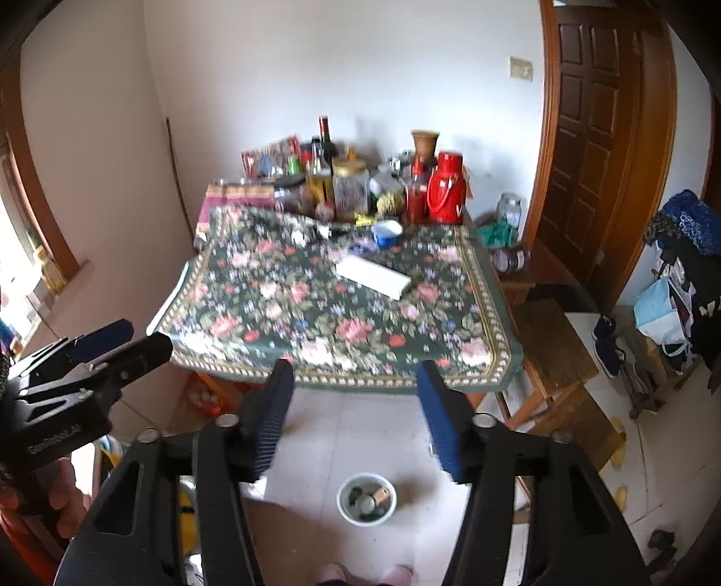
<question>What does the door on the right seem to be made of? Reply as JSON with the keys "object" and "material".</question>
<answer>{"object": "door", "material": "wood"}</answer>
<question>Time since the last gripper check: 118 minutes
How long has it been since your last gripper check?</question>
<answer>It has been 118 minutes since my last gripper check.</answer>
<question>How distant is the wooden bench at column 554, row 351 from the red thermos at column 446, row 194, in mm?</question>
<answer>548 millimeters</answer>
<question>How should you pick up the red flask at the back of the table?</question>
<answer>Grip it firmly by its handle or body and keep it upright, since it may hold hot liquid.</answer>
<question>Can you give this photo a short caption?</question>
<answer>Table with a floral cloth and crowded jars</answer>
